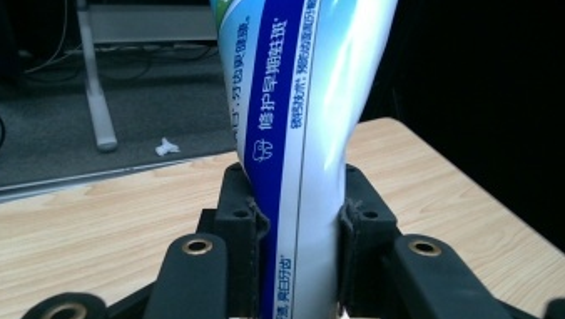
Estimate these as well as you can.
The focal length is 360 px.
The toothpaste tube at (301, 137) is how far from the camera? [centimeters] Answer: Close to 8.2 cm.
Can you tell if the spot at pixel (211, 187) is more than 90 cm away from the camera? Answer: no
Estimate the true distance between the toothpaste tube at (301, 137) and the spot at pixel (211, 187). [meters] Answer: It's about 0.339 m.
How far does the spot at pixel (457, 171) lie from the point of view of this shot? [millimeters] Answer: Maybe 526 mm.
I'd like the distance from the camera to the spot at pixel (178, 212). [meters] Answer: Its depth is about 0.371 m.
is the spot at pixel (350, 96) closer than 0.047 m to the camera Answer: no
